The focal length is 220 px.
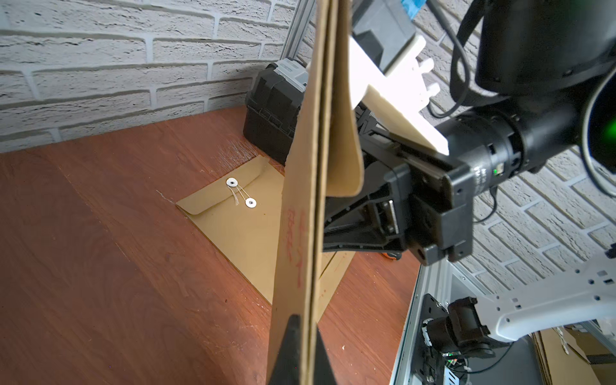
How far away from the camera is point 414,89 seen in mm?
131

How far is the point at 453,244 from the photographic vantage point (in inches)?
5.45

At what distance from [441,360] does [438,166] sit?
52.1 centimetres

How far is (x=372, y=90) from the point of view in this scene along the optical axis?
4.51 inches

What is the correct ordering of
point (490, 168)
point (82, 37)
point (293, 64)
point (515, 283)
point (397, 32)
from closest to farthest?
1. point (397, 32)
2. point (490, 168)
3. point (82, 37)
4. point (293, 64)
5. point (515, 283)

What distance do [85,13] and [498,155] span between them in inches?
20.95

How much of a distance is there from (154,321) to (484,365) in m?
0.711

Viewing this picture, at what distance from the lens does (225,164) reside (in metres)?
0.512

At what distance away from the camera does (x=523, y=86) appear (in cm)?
14.3

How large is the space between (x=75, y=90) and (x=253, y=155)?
0.332 metres

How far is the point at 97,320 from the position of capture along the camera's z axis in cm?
27.9

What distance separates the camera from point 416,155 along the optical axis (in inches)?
5.72

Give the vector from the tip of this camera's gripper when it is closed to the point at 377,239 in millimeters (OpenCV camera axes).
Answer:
(57, -21, 71)

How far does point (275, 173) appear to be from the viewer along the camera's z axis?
563 mm

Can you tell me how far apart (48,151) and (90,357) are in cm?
33.0

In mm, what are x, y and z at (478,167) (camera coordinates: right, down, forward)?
(117, -20, 144)

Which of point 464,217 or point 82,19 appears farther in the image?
point 82,19

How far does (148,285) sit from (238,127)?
1.394 feet

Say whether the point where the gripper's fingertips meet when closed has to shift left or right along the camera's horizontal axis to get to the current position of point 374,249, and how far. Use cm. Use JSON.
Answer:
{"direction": "right", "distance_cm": 5.5}

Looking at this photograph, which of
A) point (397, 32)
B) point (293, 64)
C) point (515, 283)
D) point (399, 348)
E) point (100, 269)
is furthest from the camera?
point (515, 283)

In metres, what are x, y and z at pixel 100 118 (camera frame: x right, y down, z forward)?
(-0.391, -0.145, 0.417)

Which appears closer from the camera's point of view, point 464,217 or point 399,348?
point 464,217

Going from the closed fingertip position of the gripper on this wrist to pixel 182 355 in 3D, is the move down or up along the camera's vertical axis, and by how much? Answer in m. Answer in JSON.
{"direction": "down", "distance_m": 0.151}

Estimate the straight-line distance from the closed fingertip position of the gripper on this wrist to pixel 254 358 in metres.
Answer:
0.301

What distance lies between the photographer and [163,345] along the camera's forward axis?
0.293m

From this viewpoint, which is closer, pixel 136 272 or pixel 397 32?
pixel 397 32

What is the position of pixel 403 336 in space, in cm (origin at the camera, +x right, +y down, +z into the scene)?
(21.8, 28.1, 47.2)
